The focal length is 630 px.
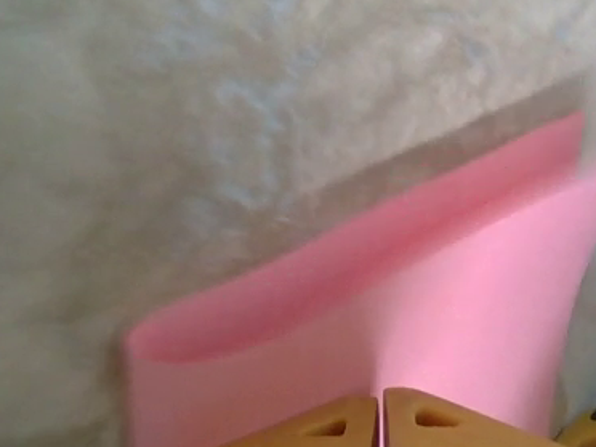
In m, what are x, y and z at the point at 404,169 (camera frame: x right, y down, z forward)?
(0.015, -0.008, 0.086)

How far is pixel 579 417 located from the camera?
6.45 inches

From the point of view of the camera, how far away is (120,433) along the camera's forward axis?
0.07 m

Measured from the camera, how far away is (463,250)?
0.335ft

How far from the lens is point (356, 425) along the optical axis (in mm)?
80

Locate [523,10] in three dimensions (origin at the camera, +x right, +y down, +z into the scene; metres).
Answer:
(0.036, -0.034, 0.094)

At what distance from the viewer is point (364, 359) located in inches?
3.66

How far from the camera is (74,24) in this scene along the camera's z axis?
53 mm

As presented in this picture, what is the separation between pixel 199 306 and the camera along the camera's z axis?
0.07 m

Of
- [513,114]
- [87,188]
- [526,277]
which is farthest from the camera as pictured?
[526,277]

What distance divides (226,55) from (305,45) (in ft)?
0.03

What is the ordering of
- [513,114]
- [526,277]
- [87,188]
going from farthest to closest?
[526,277] → [513,114] → [87,188]

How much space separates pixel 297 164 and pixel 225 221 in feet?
0.04

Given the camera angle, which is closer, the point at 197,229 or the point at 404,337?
the point at 197,229

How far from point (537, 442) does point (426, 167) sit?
0.129ft

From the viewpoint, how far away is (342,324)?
8.7 cm

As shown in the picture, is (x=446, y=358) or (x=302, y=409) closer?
(x=302, y=409)

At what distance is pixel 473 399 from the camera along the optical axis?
121 mm

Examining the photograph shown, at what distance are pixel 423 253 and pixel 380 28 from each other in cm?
3.6

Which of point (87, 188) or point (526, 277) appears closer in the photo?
point (87, 188)

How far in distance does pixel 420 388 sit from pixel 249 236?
1.98 inches

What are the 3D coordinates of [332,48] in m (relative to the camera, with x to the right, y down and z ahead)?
(0.004, -0.020, 0.071)

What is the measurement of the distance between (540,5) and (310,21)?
5.0 centimetres
